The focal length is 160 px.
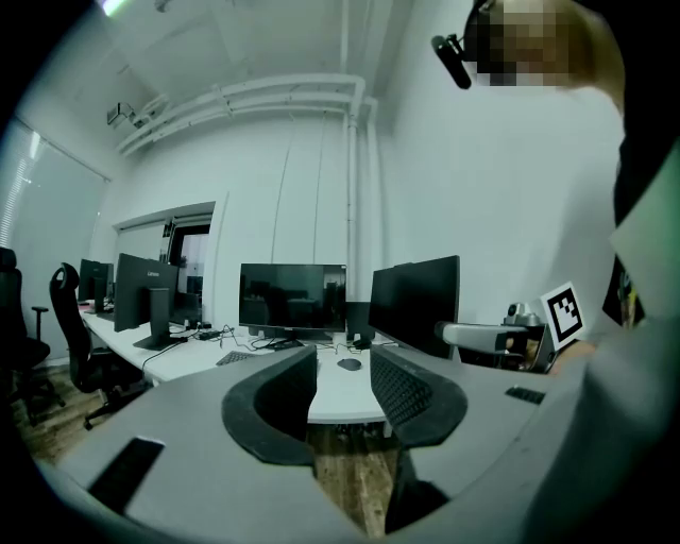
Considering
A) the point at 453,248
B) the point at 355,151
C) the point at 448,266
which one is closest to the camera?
the point at 448,266

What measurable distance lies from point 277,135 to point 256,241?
1.122 metres

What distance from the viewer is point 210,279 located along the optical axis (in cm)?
101.2

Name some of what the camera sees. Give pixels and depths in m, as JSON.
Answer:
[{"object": "keyboard", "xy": [234, 357], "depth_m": 0.581}]

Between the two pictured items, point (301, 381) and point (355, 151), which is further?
point (355, 151)

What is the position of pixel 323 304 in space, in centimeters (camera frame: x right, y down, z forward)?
(-10.7, 18.0, 83.7)

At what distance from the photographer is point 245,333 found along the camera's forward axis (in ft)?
3.137

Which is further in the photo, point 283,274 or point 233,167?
point 233,167

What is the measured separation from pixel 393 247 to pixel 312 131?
137.0 centimetres

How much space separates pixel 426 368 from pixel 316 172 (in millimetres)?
1449

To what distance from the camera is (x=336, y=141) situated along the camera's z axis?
1257 millimetres

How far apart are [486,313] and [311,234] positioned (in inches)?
43.65

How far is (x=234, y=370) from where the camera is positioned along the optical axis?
66 mm

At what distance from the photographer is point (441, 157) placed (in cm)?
74.2

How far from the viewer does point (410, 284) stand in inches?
23.53

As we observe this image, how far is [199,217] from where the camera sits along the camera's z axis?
1254 mm

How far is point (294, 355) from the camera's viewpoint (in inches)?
3.67

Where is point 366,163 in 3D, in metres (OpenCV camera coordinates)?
(0.193, -0.933, 1.228)
